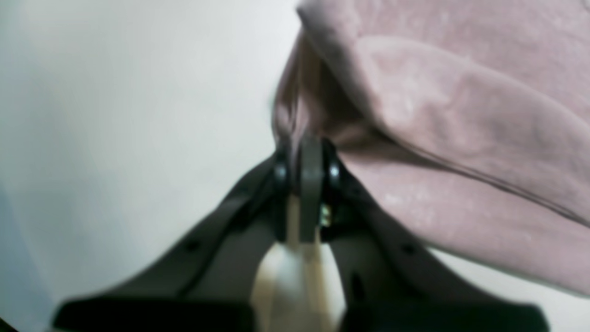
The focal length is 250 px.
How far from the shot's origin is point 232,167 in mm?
135

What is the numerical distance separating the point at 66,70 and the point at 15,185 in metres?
0.069

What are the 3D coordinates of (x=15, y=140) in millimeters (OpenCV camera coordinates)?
(-153, -15, 131)

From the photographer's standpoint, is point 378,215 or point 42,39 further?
point 42,39

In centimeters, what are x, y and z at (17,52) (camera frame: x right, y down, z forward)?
(-14.8, -6.1, 12.7)

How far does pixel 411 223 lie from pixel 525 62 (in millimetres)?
106

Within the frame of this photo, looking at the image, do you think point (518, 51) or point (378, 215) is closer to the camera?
point (378, 215)

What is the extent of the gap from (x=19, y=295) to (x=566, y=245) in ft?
1.040

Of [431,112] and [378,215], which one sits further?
[431,112]

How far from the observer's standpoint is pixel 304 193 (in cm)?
9.7

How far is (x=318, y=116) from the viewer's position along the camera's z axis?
0.414 ft

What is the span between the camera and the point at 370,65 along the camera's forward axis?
0.125 metres

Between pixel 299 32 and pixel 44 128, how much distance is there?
14.4cm

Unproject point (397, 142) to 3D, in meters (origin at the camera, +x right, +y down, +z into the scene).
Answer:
(0.052, -0.014, 0.133)

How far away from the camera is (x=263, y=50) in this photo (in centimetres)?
13.0

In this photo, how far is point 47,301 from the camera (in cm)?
14.0

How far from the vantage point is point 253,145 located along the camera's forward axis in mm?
134

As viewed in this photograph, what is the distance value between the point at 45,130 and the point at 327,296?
177 mm

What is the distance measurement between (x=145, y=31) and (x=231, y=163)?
0.080 metres

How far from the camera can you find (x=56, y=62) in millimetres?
128

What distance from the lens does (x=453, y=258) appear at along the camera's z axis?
13.7cm
